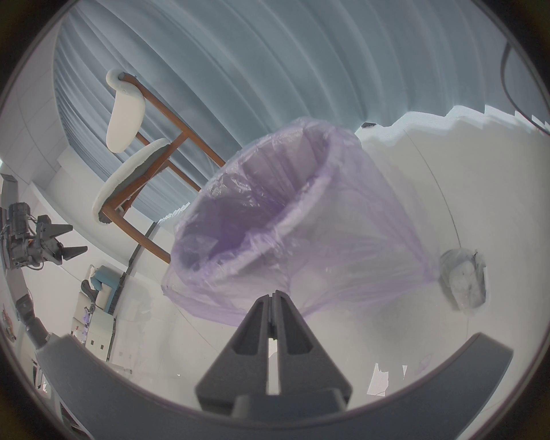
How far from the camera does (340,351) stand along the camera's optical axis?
0.169m

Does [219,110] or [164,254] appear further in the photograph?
[219,110]

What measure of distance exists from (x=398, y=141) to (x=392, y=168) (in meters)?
0.123

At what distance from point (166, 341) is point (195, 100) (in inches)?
40.51

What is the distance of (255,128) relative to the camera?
1.900 ft

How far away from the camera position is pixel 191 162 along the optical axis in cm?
81.6

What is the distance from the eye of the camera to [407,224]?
0.726 ft

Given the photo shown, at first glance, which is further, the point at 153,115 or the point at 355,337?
the point at 153,115

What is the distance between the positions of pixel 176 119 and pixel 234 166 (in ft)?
1.425

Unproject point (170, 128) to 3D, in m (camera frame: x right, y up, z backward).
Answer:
(-0.570, 0.504, -0.631)

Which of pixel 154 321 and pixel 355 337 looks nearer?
pixel 355 337

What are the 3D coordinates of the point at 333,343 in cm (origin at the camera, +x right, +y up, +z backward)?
(9.3, -19.2, -18.2)

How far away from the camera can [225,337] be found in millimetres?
302

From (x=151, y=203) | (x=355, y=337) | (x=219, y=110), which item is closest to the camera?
(x=355, y=337)

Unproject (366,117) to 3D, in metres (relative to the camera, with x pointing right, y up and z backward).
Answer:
(0.339, 0.381, -0.422)

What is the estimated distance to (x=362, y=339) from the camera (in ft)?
0.532

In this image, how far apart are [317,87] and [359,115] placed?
0.170 metres

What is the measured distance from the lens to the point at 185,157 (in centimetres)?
81.8

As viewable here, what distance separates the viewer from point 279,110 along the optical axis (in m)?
0.458

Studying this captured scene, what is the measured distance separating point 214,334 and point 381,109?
2.787 feet

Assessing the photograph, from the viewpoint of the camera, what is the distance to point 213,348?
296 millimetres

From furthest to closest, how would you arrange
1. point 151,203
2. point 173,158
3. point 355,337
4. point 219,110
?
1. point 151,203
2. point 173,158
3. point 219,110
4. point 355,337

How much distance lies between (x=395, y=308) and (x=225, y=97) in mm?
791
